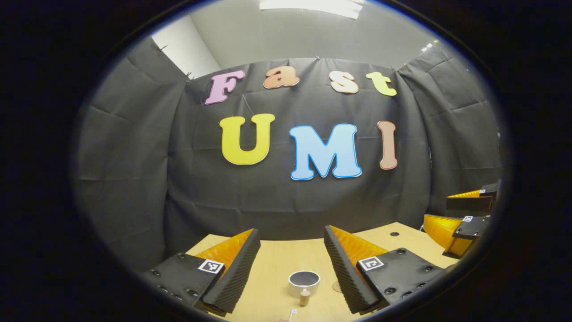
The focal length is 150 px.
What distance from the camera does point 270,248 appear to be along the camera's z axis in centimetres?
54.9

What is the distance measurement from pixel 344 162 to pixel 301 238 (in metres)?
0.477

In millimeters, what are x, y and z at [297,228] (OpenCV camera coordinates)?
(52, 351, 642)

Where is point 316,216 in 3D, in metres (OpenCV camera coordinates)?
(0.144, 0.277, 0.639)

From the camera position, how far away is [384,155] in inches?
23.16

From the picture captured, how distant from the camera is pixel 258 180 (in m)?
0.648

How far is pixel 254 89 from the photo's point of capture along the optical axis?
0.657 m

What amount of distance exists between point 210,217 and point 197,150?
0.413 m

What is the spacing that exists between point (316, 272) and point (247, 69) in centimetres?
114.6

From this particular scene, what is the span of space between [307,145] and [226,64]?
1593 millimetres

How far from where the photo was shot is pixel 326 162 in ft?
2.062

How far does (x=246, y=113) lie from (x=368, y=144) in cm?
63.2

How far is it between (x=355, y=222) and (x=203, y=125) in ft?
3.244

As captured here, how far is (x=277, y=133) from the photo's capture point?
649mm

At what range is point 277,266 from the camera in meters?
0.399

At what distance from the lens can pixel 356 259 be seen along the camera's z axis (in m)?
0.065

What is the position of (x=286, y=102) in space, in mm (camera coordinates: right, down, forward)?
(-3, -355, 649)

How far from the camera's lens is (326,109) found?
64.8 centimetres
